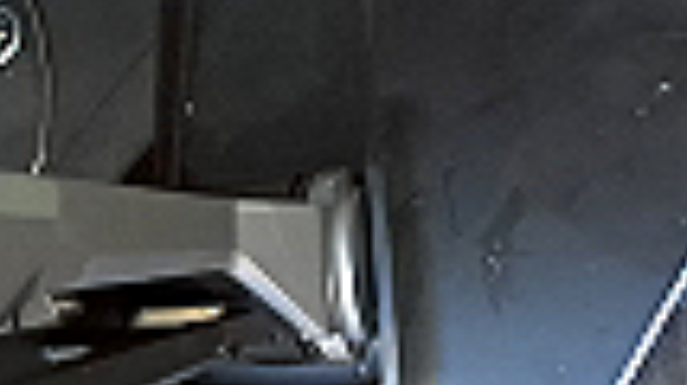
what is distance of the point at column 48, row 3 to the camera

About 53.2 cm.

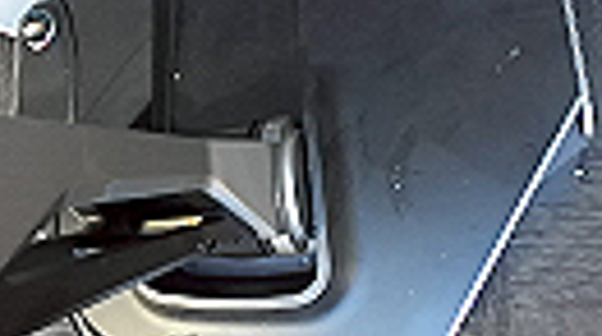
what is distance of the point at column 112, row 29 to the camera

About 49.0 cm.

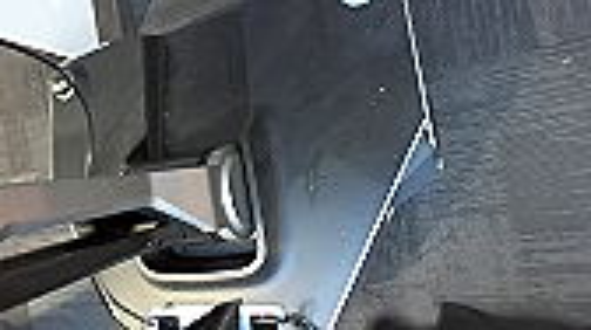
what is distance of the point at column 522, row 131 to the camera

About 58.1 cm.

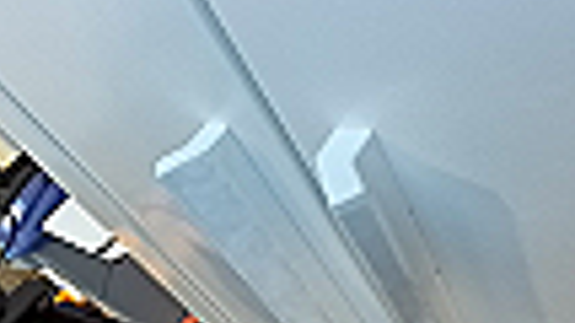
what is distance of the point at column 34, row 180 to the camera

About 141.2 cm.

